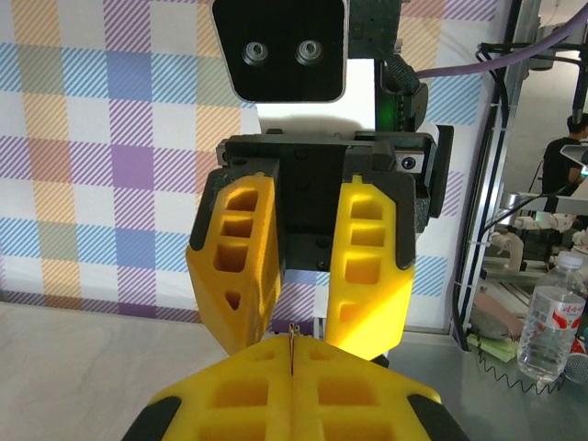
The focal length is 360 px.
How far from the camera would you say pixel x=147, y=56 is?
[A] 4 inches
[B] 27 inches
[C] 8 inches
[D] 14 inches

B

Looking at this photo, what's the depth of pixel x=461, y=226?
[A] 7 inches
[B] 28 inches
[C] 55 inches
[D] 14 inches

B

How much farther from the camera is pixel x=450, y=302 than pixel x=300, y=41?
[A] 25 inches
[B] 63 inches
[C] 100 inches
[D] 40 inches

A

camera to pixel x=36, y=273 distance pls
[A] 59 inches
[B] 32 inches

B

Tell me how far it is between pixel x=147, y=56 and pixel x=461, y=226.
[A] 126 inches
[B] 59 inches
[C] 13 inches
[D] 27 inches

D

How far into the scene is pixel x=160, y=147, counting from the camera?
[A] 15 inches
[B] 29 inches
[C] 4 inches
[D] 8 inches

B

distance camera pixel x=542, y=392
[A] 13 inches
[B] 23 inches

B

